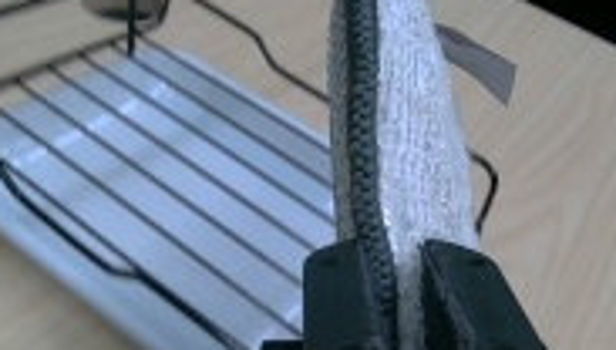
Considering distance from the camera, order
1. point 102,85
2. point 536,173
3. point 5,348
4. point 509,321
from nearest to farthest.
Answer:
1. point 509,321
2. point 5,348
3. point 102,85
4. point 536,173

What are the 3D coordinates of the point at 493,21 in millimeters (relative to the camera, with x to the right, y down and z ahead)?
(133, -108, 533)

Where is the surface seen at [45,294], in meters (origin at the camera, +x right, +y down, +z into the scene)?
(-0.100, 0.046, 0.278)

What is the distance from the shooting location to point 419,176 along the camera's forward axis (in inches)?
4.96

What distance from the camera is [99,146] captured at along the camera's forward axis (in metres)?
0.334

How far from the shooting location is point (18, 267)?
28.6cm

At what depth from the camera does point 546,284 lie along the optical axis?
0.336m

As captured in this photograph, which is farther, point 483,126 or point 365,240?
point 483,126

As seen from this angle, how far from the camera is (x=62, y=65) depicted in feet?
1.212

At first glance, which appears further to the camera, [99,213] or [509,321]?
[99,213]

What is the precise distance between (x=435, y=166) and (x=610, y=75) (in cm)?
42.4

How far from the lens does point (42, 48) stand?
403 mm

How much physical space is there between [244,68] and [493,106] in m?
0.151

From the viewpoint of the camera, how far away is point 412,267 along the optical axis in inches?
4.33

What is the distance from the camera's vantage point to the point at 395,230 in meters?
0.113

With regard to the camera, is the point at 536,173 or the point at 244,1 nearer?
the point at 536,173

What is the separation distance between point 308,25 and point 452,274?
15.61 inches

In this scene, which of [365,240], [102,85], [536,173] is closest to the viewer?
[365,240]

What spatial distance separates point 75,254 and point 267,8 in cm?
25.7

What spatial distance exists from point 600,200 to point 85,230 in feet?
0.881

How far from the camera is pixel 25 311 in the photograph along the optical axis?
0.271 meters

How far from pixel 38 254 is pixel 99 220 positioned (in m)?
0.037

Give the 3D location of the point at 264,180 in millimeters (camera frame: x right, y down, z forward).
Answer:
(-20, 3, 341)
